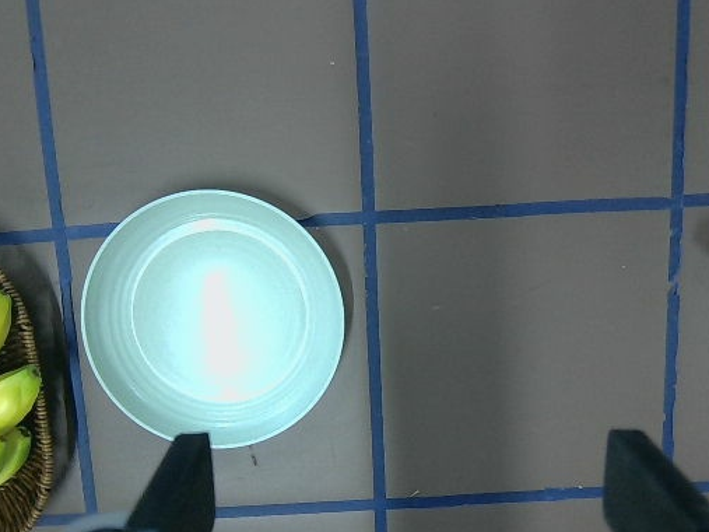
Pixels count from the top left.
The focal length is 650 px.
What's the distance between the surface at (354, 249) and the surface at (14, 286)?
around 10.4 inches

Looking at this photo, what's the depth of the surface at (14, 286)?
around 20.0 inches

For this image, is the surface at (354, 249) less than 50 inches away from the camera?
yes

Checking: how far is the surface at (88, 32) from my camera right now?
around 19.1 inches

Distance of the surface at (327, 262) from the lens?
around 18.9 inches

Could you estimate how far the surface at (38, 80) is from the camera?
around 19.2 inches

